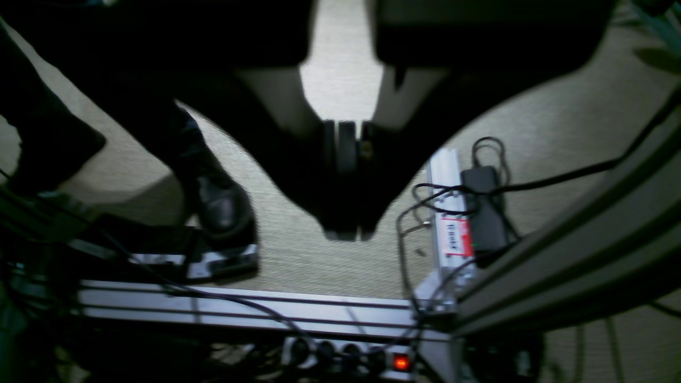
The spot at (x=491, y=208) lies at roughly 610 mm from the camera.
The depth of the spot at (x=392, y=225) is 652 mm.
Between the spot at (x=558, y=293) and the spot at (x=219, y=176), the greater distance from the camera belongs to the spot at (x=219, y=176).
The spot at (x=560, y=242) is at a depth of 210 mm.
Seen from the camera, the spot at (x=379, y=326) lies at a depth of 483 mm.
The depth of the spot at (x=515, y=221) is 679 mm.
